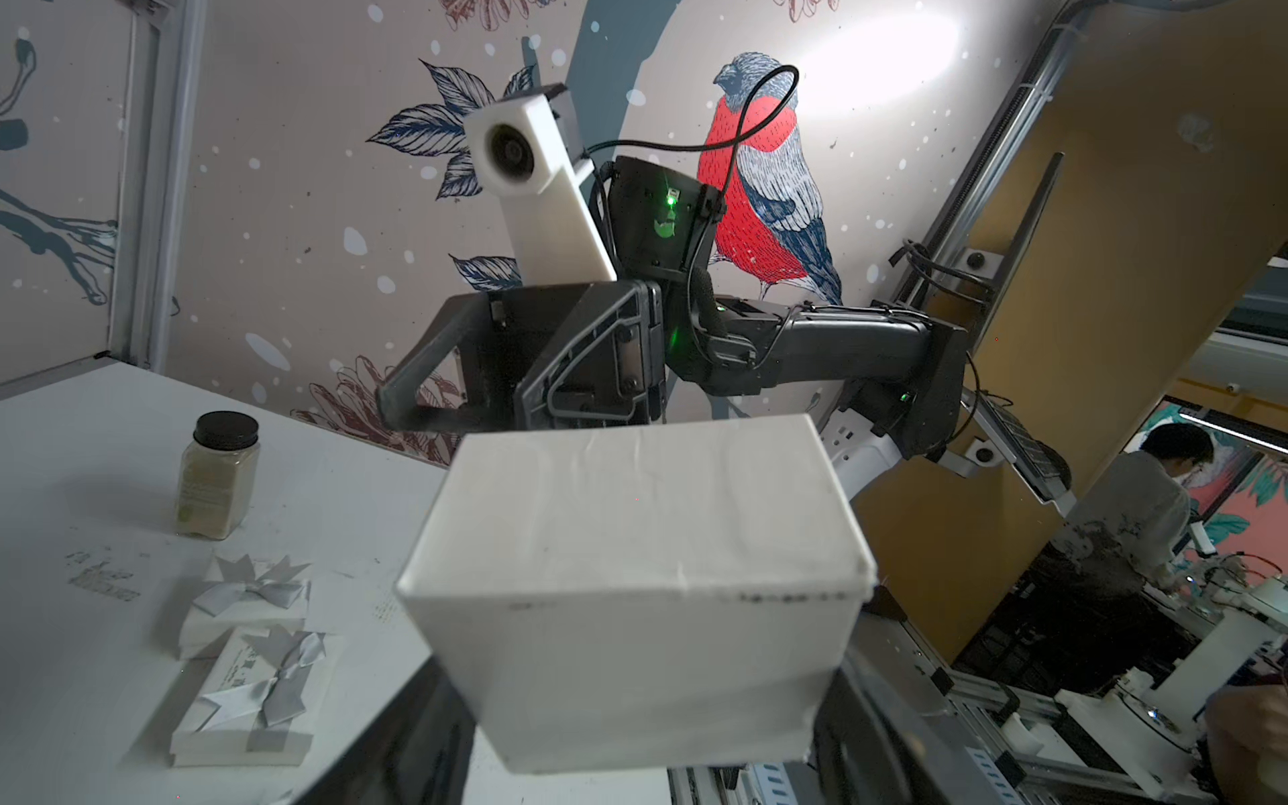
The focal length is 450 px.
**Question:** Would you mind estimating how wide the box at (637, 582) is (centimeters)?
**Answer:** 6.9 cm.

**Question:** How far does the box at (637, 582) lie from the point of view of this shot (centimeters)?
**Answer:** 6.7 cm.

